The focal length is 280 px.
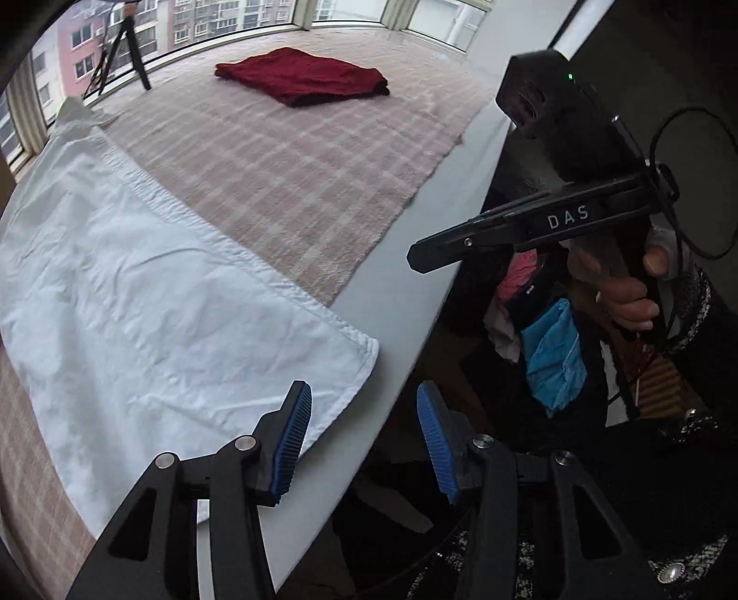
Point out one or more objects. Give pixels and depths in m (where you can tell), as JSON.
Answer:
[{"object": "pink plaid blanket", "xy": [300, 185], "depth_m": 0.248}, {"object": "white shirt", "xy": [151, 313], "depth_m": 0.156}, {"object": "tripod", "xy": [137, 57]}, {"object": "folded red garment", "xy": [305, 76], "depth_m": 0.335}]

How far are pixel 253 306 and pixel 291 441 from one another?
0.117 metres

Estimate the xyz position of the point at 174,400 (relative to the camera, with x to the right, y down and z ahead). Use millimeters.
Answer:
(-115, 54, 139)

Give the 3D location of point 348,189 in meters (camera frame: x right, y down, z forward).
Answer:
(-0.015, -0.120, 0.259)

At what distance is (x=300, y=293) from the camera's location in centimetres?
20.5

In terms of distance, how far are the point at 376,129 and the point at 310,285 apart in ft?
0.837

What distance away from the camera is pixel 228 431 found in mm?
143

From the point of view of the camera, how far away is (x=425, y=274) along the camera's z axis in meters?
0.239

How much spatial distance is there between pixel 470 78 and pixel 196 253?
0.912 meters

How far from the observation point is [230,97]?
0.984ft

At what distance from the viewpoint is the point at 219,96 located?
298 millimetres

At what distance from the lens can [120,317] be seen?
0.483ft

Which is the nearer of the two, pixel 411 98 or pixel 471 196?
pixel 471 196

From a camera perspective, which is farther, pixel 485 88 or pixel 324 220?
pixel 485 88

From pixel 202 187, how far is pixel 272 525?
287 mm

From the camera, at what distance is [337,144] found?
28.7 centimetres

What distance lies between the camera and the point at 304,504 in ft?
0.484

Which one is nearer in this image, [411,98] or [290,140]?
[290,140]
